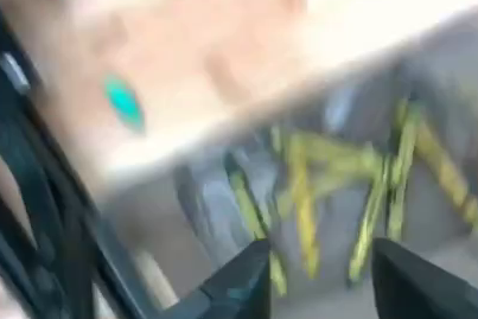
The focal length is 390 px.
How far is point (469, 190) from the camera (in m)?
0.246
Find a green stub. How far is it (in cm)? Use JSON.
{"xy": [122, 97], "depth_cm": 24.1}
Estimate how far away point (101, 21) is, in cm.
23.0
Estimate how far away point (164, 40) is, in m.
0.231
